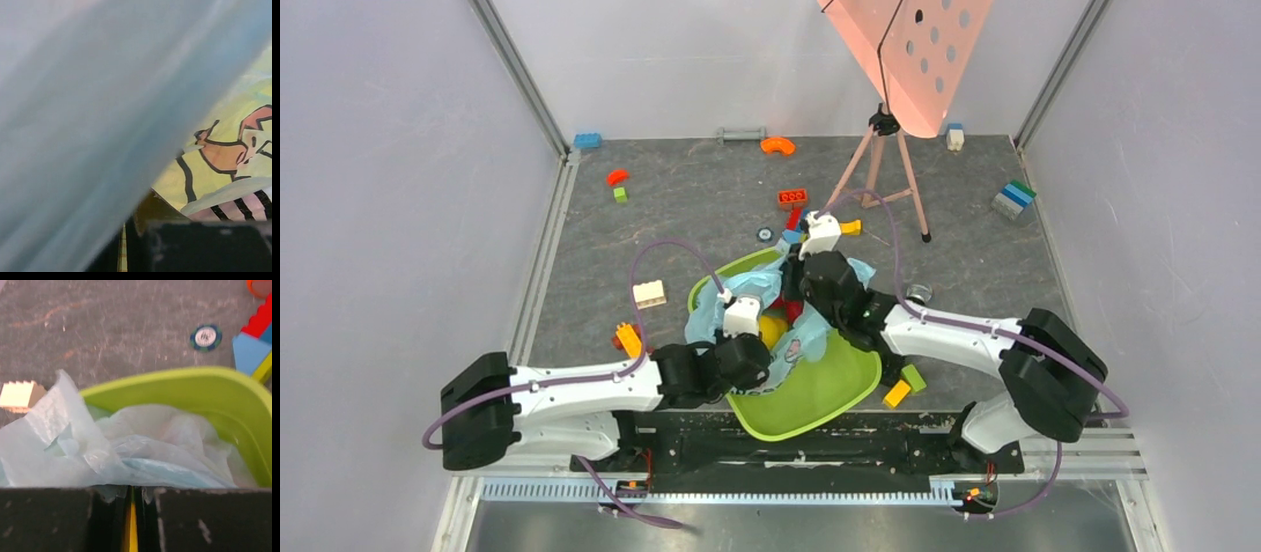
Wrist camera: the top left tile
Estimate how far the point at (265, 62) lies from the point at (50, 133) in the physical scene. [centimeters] ~15.2 cm.
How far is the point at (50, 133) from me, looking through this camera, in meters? ~0.173 m.
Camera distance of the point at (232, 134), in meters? ~0.189 m.
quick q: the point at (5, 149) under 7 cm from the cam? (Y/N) N.
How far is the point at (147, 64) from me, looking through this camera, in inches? ~7.1 in.
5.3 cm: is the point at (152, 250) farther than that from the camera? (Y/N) N.
